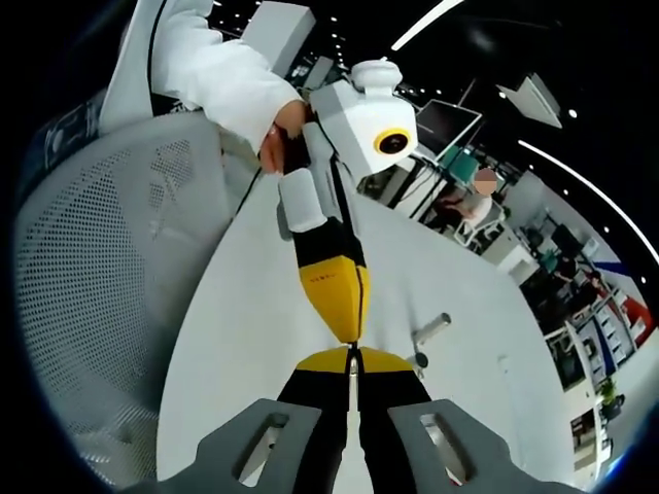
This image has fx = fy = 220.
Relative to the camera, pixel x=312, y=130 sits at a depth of 0.116 meters.
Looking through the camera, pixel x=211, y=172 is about 0.239 meters away.
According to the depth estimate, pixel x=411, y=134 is 0.137 meters from the camera.
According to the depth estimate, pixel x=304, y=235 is 0.114 meters from the camera.
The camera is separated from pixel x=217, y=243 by 0.270 meters.
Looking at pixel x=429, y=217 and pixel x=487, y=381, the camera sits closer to pixel x=487, y=381.
